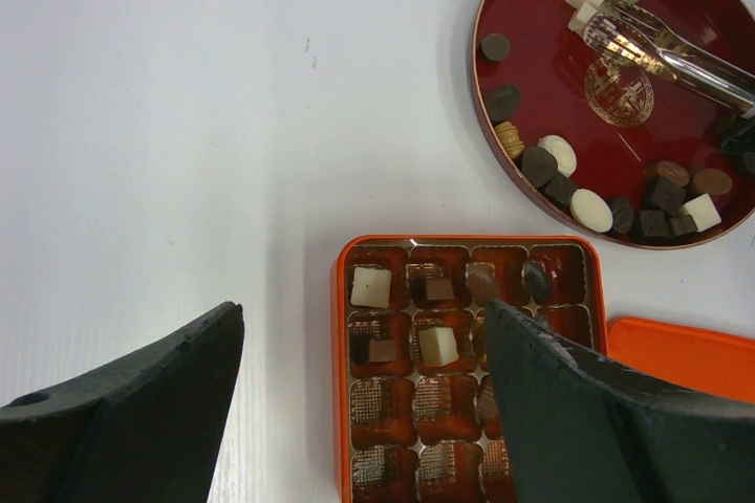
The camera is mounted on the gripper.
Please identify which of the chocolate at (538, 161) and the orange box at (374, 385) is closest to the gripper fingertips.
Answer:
orange box
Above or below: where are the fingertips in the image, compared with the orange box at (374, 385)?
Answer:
above
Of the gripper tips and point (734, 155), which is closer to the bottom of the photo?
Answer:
the gripper tips
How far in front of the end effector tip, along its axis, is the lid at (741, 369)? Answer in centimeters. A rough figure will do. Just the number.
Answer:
8
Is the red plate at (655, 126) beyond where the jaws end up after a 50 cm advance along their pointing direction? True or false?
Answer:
false
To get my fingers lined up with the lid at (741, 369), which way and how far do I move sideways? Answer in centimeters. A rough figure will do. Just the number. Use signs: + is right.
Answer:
32
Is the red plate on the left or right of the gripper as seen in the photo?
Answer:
right
